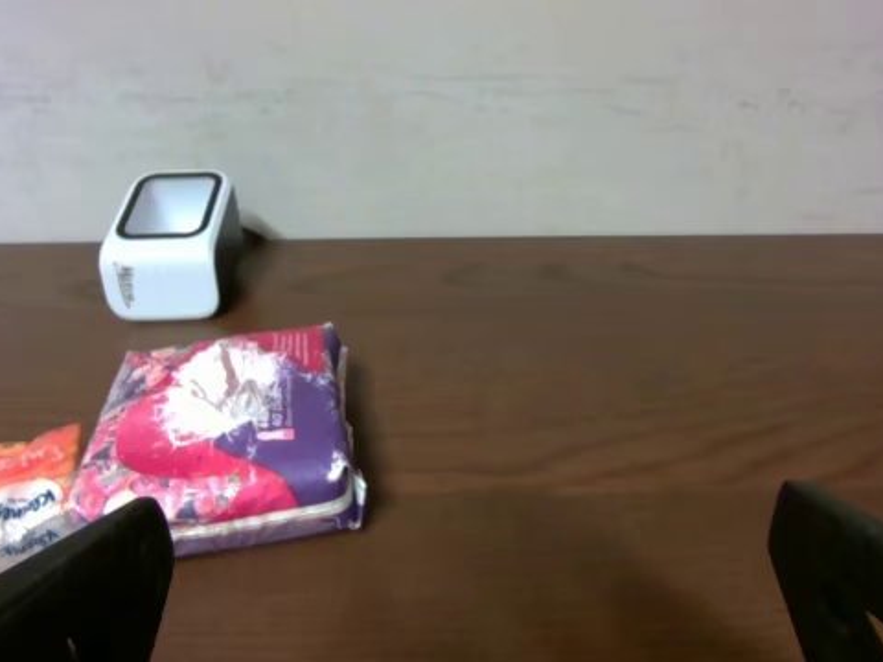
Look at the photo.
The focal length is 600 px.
**Question:** Tell me how far the end effector's fingertips are from the orange packet.
**Answer:** 26.1 centimeters.

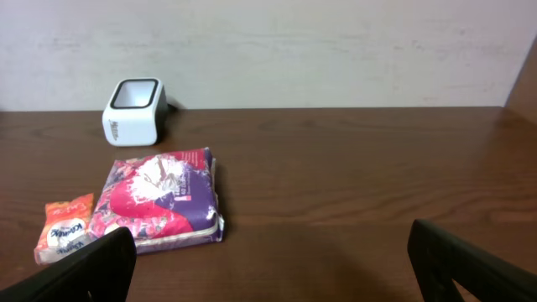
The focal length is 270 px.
**Question:** Tell me how far the end effector's fingertips are from the orange packet.
**Answer:** 26.1 centimeters.

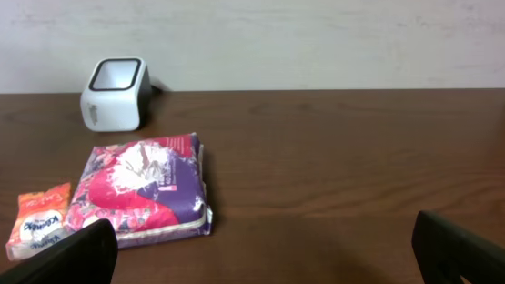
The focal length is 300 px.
**Question:** Tell me how far the end effector's fingertips are from the orange packet.
**Answer:** 26.1 centimeters.

